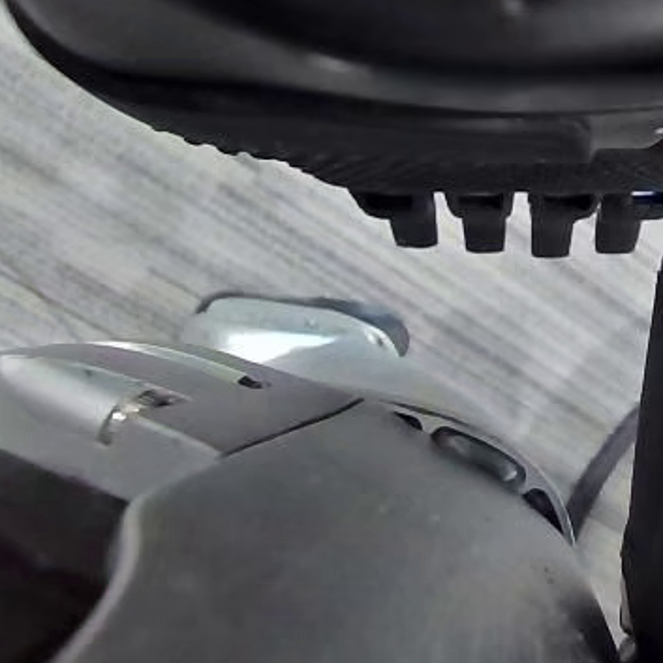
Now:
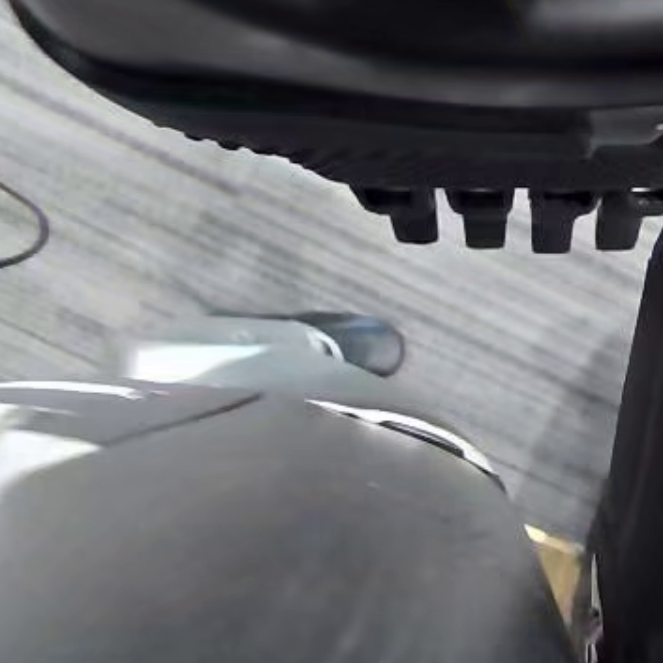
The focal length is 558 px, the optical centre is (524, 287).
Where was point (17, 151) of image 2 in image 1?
[37, 79]
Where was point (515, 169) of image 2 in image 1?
on the gripper
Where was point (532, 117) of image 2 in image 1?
on the gripper
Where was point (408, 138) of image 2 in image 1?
on the gripper
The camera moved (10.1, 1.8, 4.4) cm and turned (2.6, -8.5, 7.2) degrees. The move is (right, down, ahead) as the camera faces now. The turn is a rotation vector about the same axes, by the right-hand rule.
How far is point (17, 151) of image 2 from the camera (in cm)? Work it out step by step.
Match in image 1: (37, 79)
Lens distortion: small
With the camera's turn undone = (37, 79) rotated by (-2.6, 8.5, -7.2) degrees = (154, 178)
Disparity in x = 154 − 17 = 137 px
Pixels from centre = 154 − 524 = -370 px
Depth = (focal length × move right − pixels from centre × move ahead) ÷ disparity = (558 × 10.1 − (-370) × 4.4) ÷ 137 = (5635.8 − (-1628)) ÷ 137 = 7263.8 ÷ 137 = 53.0 cm
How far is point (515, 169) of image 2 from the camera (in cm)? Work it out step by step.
Match in image 1: it moves with the camera, so can't triangulate
Depth by eye ≈ 7.8 cm
